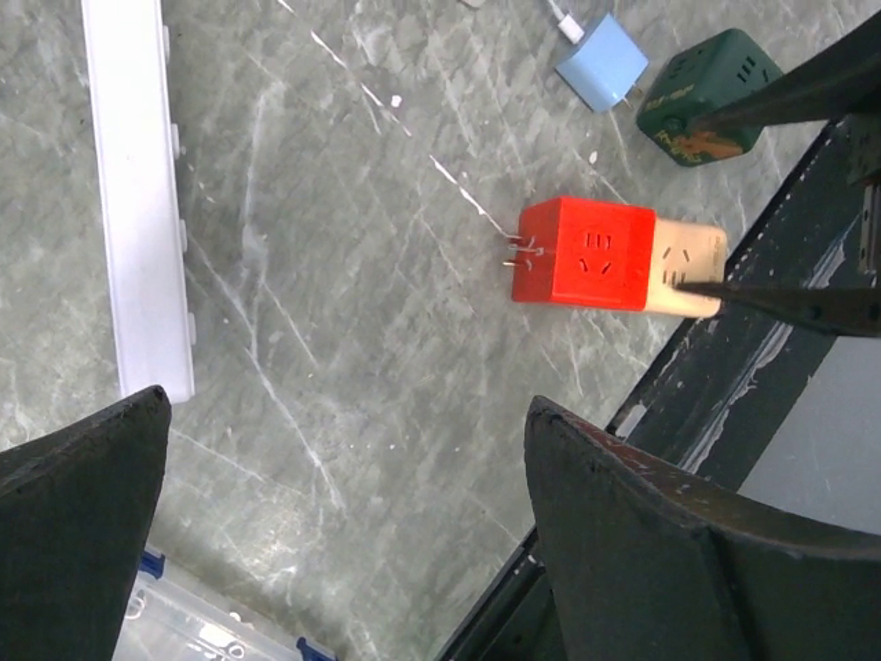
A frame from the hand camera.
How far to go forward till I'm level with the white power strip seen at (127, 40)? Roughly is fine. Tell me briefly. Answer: 16 cm from the fingertips.
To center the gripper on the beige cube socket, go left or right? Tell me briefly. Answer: Right.
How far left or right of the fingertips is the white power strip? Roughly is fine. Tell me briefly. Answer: Close to 9 cm left.
